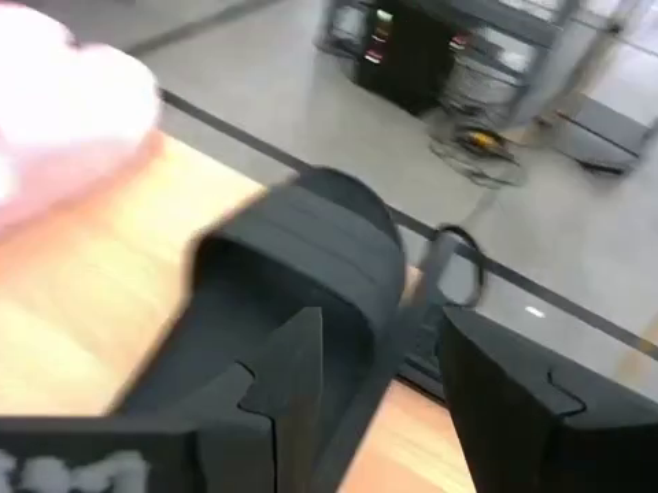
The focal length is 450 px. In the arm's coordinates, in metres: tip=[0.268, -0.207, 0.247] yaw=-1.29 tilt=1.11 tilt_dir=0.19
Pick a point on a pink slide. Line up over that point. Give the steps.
Pink slide: pixel (26, 111)
Going straight down, the gripper lands at: (320, 442)
Error right in the picture ≈ -0.157 m
Error up in the picture ≈ 0.136 m
Picture right, in the arm's axes = (cos(yaw), sin(yaw)) = (cos(-1.29), sin(-1.29)) = (0.277, -0.961)
Picture up, in the arm's axes = (-sin(yaw), cos(yaw)) = (0.961, 0.277)
Move = error right × picture right + error up × picture up = -0.157 × (0.277, -0.961) + 0.136 × (0.961, 0.277) = (0.087, 0.189) m
Target = tip + move = (0.268, -0.207) + (0.087, 0.189) = (0.355, -0.018) m
Distance to move = √(0.087² + 0.189²) = 0.208 m
Lined up already (within 0.02 m)? 0.208 ≥ 0.02, so no
